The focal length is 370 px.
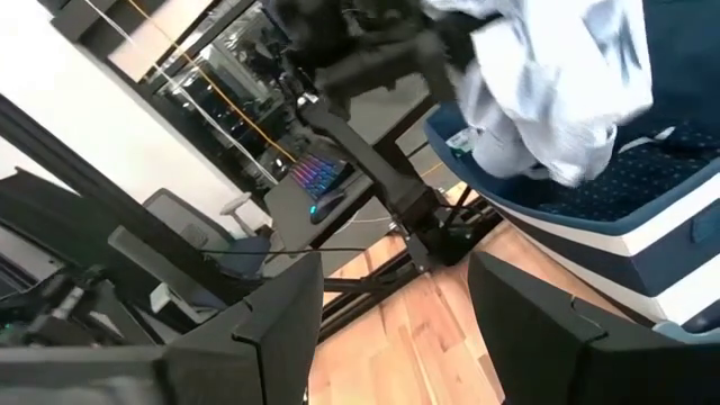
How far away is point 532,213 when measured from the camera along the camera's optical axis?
0.313m

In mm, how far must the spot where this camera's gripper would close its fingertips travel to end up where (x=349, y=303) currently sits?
692

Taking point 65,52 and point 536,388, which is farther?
point 65,52

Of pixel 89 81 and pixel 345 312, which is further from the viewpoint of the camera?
pixel 89 81

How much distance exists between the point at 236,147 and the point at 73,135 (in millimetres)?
1308

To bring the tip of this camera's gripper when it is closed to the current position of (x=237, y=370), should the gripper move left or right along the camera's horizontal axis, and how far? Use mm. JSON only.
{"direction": "left", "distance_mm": 28}

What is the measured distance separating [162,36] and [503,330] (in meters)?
3.955

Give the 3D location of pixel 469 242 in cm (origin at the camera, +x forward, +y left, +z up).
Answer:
(68.6, -19.8, -7.2)

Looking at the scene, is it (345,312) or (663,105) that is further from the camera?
(345,312)

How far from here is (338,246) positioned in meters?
1.001

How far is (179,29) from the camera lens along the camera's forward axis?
3.251 metres

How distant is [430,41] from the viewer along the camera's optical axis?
0.990ft

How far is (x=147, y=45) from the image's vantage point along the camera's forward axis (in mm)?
3216

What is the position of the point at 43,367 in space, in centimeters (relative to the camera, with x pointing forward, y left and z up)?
(3.4, 3.1, -1.6)

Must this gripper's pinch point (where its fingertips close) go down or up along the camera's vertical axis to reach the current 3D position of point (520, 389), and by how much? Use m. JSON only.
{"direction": "down", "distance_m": 0.021}

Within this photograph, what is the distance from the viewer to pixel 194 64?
11.029 feet

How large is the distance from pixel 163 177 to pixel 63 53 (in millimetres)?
1194

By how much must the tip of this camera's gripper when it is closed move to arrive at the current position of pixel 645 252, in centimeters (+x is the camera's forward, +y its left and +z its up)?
(15.4, -19.4, -1.7)

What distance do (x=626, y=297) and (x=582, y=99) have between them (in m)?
0.194

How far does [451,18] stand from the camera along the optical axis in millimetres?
332

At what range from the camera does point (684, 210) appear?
0.817ft

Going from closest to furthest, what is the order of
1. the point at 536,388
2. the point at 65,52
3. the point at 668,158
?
1. the point at 536,388
2. the point at 668,158
3. the point at 65,52

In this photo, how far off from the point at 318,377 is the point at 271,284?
69.0 cm

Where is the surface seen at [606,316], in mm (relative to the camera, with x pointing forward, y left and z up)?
(66, -44, -21)

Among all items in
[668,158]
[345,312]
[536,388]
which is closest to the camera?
[536,388]

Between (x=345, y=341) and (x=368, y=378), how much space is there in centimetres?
11.1

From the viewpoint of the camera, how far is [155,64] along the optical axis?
10.733 feet
